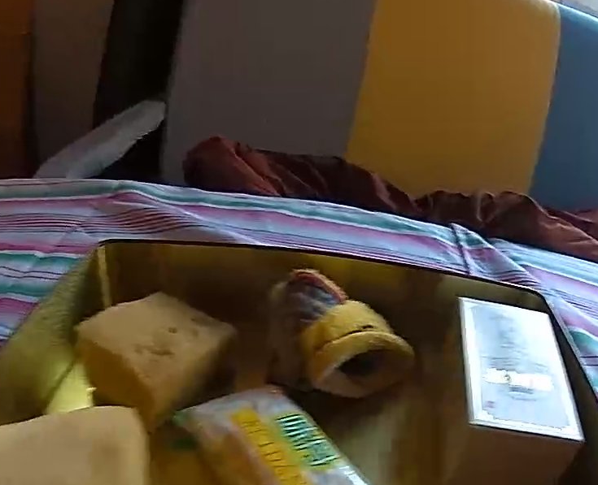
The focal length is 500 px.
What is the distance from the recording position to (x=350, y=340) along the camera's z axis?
235 mm

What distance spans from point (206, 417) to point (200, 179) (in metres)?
0.39

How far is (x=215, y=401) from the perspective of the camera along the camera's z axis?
215 millimetres

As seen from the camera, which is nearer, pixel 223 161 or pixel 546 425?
pixel 546 425

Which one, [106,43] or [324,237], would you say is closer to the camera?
[324,237]

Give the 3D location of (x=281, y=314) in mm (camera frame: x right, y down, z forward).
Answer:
(-9, 36, 248)

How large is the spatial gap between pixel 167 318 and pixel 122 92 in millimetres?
920

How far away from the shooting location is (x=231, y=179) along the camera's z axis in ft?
1.79

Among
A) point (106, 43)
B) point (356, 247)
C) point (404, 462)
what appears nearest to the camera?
point (404, 462)

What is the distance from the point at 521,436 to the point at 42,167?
0.67m

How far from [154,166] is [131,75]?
22.2cm

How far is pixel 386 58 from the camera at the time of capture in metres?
0.93

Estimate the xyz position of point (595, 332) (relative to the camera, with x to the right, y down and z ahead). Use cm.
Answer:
(23.3, 5.9, 34.1)

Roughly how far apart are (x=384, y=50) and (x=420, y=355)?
2.573 feet

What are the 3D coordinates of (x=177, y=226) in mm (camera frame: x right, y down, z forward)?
(-99, -17, 408)

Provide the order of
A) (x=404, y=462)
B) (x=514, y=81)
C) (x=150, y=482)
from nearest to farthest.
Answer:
(x=150, y=482) < (x=404, y=462) < (x=514, y=81)

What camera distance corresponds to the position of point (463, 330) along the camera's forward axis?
0.23 m

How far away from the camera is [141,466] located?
17.4cm

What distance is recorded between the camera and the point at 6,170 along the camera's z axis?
1.14 meters

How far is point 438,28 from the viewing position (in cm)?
91.1

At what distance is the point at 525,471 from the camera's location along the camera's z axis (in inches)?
7.14

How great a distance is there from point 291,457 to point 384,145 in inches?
33.50

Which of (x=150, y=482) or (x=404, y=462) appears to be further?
(x=404, y=462)
